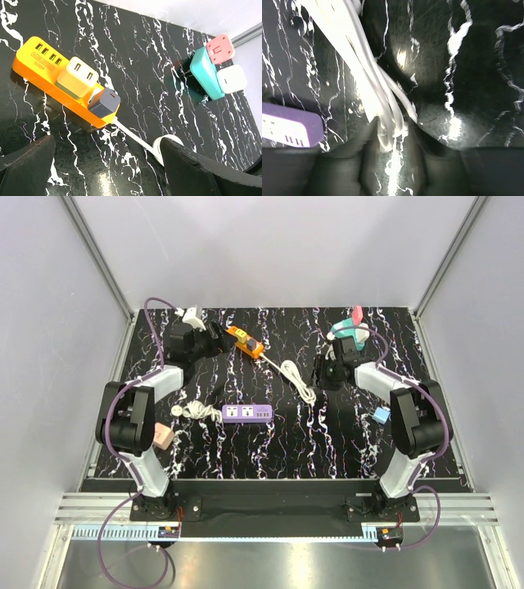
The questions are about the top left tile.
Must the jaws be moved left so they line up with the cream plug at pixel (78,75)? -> yep
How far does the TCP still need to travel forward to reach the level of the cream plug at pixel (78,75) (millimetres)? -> 107 mm
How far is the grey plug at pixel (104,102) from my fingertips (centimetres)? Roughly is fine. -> 12 cm
